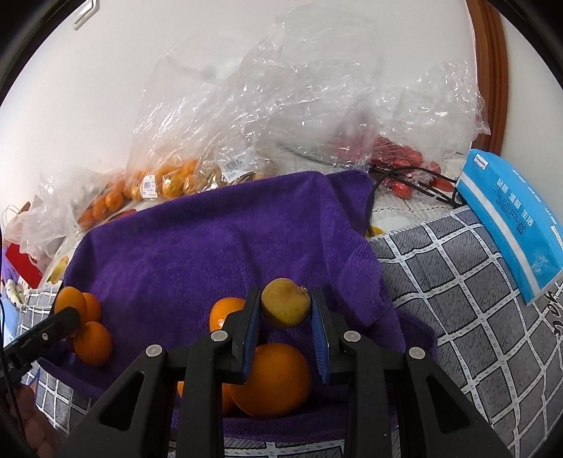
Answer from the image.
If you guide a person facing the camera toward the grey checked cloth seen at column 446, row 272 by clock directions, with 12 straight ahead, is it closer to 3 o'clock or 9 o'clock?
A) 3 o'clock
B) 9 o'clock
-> B) 9 o'clock
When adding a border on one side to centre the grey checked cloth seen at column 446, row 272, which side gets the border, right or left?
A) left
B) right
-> B) right
